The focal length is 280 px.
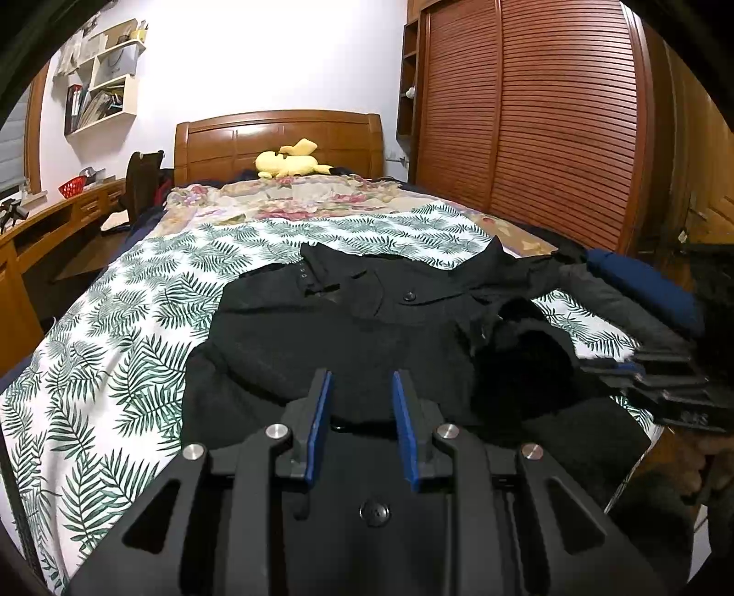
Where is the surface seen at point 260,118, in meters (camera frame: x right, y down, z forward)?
(-0.690, -1.235, 1.475)

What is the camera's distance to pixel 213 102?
1314 millimetres

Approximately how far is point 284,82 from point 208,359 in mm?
1985

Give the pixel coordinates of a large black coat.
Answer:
(348,330)

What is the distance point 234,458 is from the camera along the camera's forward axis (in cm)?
6.7

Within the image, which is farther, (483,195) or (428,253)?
(483,195)

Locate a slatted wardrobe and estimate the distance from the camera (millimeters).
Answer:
[527, 114], 795 millimeters

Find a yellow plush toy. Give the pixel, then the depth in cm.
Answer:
(288,160), 150.4 cm

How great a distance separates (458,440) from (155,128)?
7.297 feet

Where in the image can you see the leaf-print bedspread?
(114, 330)

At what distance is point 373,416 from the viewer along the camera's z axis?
0.827ft

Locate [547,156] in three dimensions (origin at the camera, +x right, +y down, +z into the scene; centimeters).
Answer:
(68.5, -55.9, 78.0)

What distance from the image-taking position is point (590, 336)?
0.393 m

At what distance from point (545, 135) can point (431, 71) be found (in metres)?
0.995

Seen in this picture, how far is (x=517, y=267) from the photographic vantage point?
0.537 meters

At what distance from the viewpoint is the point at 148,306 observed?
413 millimetres

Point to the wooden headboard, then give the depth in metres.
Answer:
(275, 137), 1.536 metres

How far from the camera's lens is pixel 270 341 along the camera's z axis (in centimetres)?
34.0

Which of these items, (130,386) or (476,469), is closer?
(476,469)

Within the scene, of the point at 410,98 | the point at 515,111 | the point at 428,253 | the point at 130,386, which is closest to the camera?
the point at 130,386

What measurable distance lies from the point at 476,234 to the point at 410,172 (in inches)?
43.58

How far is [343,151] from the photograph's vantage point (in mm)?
1736
